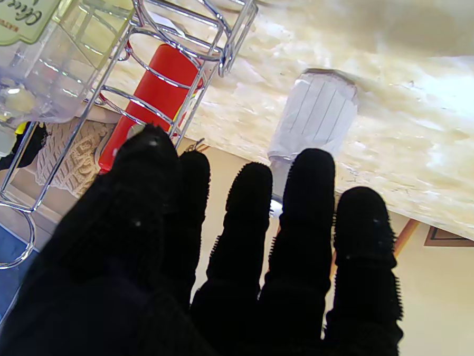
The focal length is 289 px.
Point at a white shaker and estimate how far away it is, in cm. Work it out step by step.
Position in the image: (316, 119)
Endpoints: (278, 123), (338, 152)
Span in pixels = sqrt((338 - 278)**2 + (152 - 123)**2) = 67 px
Actual span ~ 4.1 cm
Depth = focal length * actual span / span in pixels = 289 * 4.1 / 67 = 17.7 cm
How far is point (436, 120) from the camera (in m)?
0.17
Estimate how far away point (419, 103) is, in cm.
16.7
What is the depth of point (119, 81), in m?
0.39
